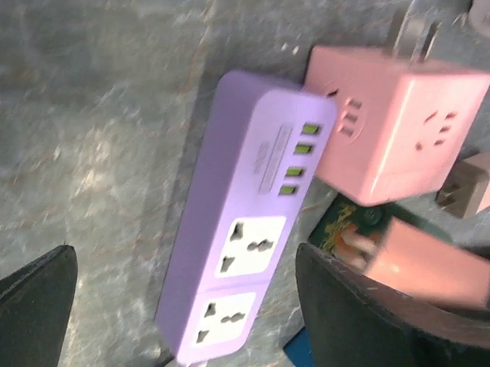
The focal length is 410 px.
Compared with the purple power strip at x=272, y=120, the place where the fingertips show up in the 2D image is lower.
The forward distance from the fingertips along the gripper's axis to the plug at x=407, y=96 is 5.1 cm.
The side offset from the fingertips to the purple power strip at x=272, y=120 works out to 3.7 cm right.
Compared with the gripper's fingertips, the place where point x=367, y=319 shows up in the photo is lower.
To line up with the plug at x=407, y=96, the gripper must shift right.
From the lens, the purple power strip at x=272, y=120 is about 17.1 cm away.
